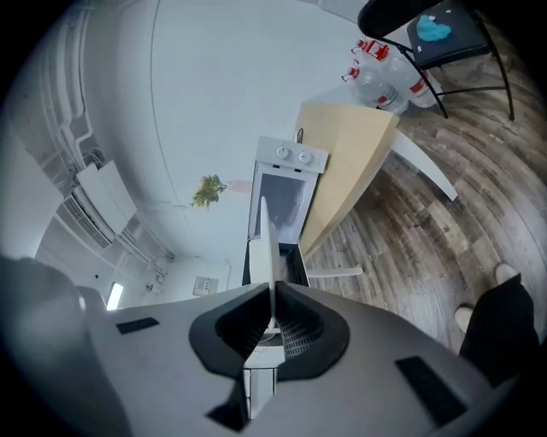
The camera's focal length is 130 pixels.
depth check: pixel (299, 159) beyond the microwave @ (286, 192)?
No
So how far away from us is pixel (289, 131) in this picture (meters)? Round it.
0.96 meters
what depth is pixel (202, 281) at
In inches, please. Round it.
108 inches
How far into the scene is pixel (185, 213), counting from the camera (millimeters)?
1752 millimeters
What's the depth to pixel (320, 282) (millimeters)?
1570 millimeters
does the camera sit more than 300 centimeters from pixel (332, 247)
No
